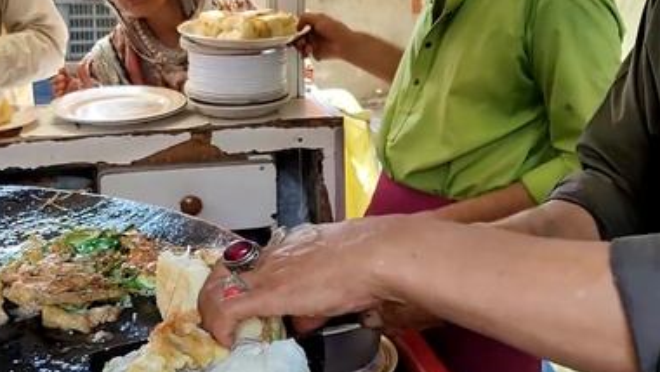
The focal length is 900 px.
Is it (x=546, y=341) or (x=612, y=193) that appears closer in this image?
(x=546, y=341)

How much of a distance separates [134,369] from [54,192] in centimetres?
77

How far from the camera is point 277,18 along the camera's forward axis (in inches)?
101

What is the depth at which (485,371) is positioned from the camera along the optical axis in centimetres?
225

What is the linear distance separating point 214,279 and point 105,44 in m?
2.46

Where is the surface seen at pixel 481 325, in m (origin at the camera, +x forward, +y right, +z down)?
(1.00, 0.17, 0.15)

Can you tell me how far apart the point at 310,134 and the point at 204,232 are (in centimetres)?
100

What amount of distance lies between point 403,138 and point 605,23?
54cm

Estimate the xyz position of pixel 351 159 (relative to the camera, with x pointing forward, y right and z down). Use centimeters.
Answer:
(390, 9, -12)

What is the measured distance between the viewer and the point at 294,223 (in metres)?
2.79

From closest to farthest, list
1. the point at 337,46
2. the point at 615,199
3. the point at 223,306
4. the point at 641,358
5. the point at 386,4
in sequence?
the point at 641,358 → the point at 223,306 → the point at 615,199 → the point at 337,46 → the point at 386,4

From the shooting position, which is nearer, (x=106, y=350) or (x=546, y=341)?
(x=546, y=341)

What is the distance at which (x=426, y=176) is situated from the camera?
225cm

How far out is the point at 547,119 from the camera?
2.15 m

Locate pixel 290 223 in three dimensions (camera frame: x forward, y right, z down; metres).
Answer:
(2.78, -0.12, 0.12)

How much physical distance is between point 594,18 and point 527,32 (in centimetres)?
15

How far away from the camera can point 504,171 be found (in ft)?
7.13

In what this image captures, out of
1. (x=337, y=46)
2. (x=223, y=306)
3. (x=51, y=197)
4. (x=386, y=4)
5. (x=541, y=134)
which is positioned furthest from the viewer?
(x=386, y=4)

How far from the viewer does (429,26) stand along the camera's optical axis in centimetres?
233

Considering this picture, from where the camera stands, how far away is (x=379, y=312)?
151 cm

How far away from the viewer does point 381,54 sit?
2724 millimetres

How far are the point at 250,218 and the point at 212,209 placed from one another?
121 millimetres

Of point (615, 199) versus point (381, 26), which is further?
point (381, 26)
